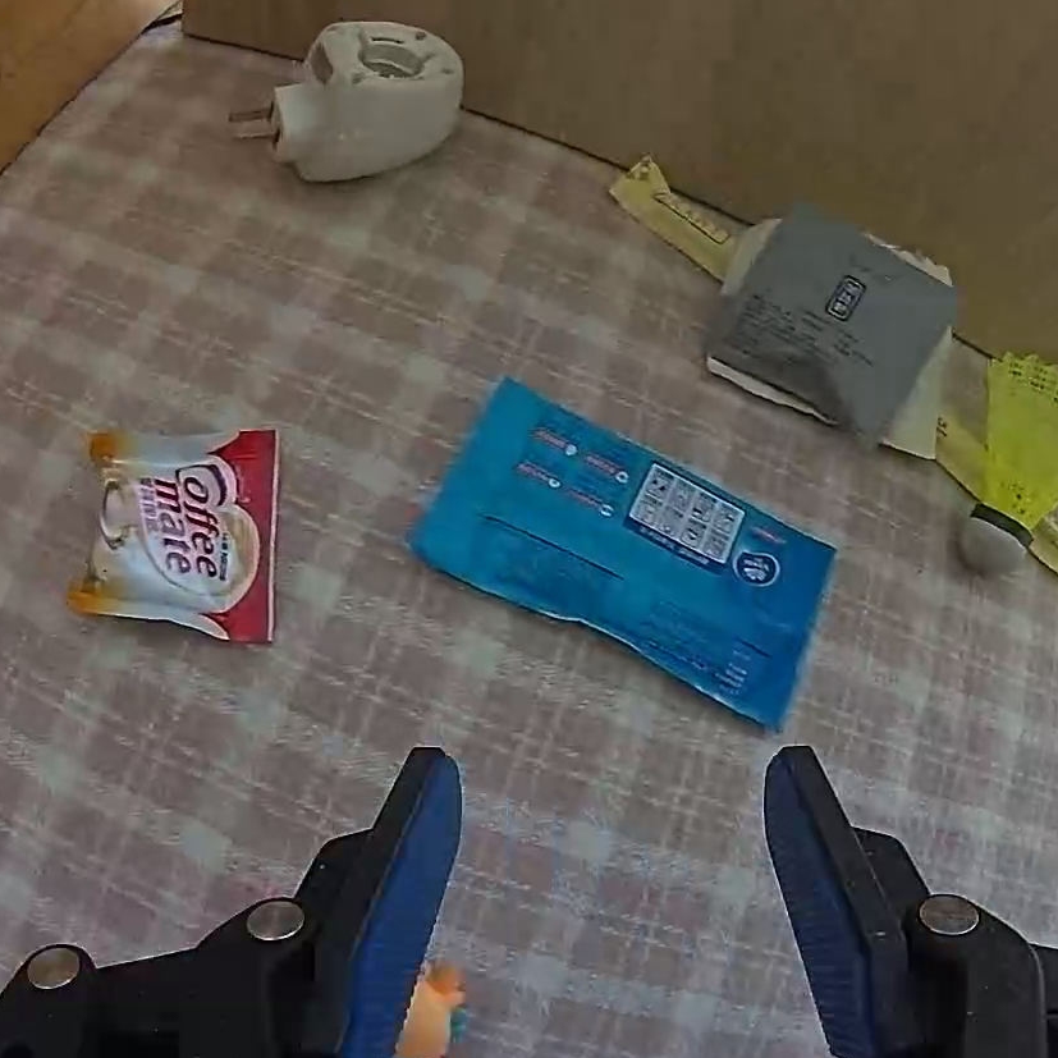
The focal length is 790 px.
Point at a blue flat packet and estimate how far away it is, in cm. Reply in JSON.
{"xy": [631, 546], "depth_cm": 23.8}
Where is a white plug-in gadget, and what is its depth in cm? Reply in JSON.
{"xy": [371, 99], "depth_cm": 22.4}
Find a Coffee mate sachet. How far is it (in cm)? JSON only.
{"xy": [186, 537], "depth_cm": 19.4}
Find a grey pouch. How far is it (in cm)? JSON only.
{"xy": [829, 320], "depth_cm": 26.5}
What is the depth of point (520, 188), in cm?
28.1
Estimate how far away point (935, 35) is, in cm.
22.0
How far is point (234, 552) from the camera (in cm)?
20.5
